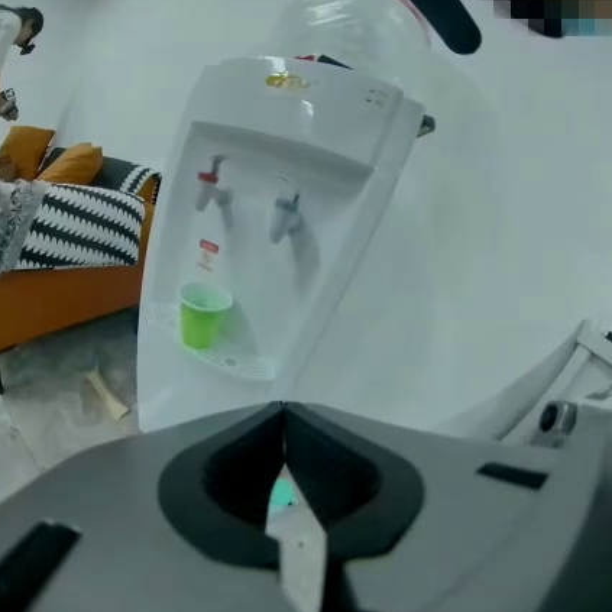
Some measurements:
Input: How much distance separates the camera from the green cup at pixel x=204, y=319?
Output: 0.258 m.
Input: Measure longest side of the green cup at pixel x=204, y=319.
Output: 0.090 m.
